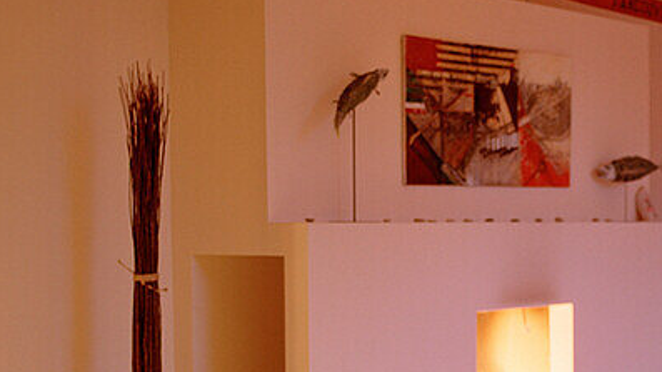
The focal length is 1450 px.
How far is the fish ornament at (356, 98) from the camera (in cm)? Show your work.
Edge pixels: (384, 69), (335, 127)
True span ≈ 29.4 cm
Span in pixels = √((384 - 335)² + (127 - 69)²) = 76 px
Distance from the camera = focal length · true span / span in pixels = 1450 · 29.4 / 76 = 560.9 cm
